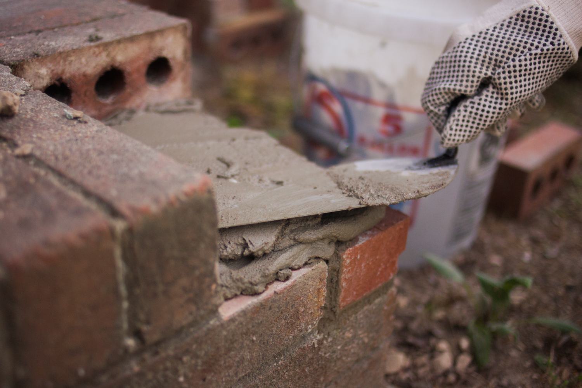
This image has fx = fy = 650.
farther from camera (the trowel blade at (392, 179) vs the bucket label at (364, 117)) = the bucket label
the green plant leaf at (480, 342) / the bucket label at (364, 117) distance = 34.7 centimeters
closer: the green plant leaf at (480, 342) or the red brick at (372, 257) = the red brick
